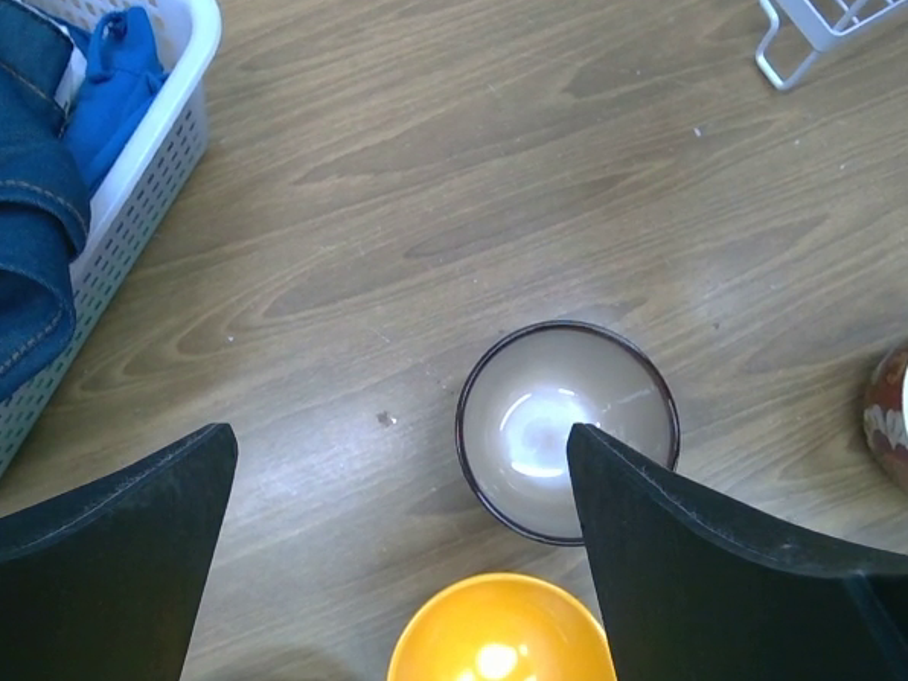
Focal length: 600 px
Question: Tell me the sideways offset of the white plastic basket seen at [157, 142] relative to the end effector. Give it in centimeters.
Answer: It's 12.0 cm to the left.

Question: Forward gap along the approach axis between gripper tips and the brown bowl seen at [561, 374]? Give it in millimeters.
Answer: Approx. 133 mm.

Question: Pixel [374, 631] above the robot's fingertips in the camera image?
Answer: Nope.

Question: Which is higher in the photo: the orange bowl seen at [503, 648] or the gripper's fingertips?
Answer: The gripper's fingertips are higher in the photo.

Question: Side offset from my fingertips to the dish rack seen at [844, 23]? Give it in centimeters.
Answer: It comes to 27.8 cm to the right.

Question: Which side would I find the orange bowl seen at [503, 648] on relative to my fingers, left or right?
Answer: Should be right.

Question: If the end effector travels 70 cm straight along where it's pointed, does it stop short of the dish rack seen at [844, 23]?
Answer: nope

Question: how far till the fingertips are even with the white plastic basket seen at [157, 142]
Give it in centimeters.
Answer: 17.9 cm from the fingertips.

